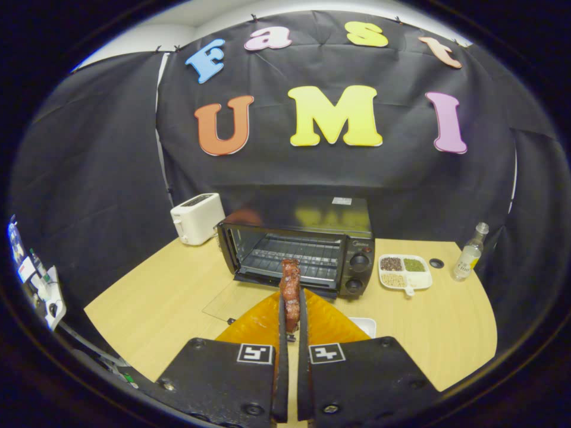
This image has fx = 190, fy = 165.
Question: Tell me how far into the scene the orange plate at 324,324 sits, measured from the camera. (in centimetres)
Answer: Approximately 8.5 centimetres.

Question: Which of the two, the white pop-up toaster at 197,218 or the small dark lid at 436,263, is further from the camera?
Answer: The white pop-up toaster is the more distant one.

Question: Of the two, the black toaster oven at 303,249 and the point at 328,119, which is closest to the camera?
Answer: The black toaster oven at 303,249.

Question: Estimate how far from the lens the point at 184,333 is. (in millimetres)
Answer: Maybe 296 millimetres.

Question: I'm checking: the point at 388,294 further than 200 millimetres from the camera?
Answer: Yes

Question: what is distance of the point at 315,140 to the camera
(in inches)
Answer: Estimated at 26.9 inches.

